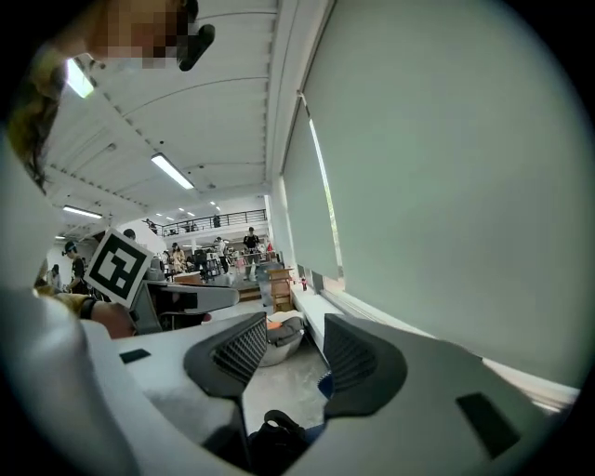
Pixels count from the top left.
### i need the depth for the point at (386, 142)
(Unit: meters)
The point at (386, 142) sits about 0.432 m away.

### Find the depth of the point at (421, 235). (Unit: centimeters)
Around 37.9 cm.

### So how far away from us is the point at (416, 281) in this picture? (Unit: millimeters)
410 mm from the camera.

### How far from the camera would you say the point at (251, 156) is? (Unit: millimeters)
Estimated at 2456 mm.

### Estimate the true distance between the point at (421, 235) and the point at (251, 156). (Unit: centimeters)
It comes to 297.9 cm.

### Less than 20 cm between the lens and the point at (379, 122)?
No

